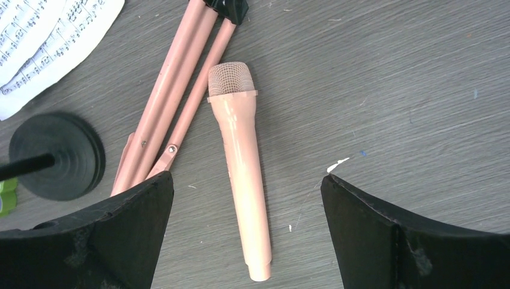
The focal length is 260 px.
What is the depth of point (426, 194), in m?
0.264
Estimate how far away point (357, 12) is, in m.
0.250
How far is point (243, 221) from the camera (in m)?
0.271
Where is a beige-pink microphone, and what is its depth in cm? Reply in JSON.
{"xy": [233, 93], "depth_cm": 23.6}
